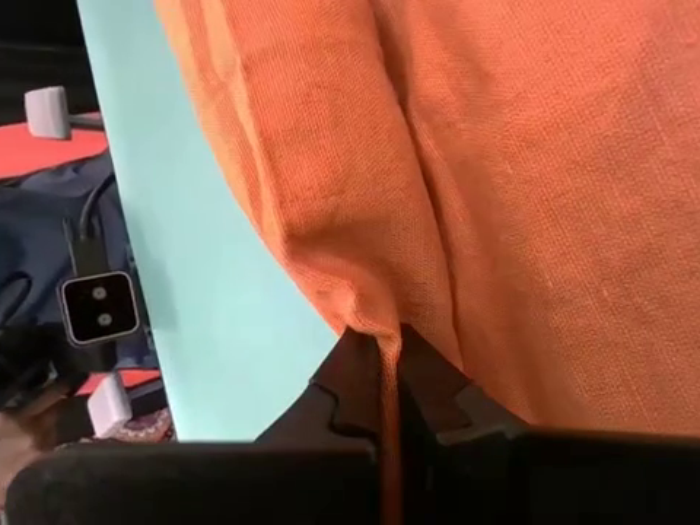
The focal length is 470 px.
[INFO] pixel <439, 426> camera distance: 6 cm
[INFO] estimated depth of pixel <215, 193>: 23 cm
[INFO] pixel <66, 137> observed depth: 102 cm
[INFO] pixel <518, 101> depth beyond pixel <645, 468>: 7 cm
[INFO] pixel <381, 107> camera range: 12 cm
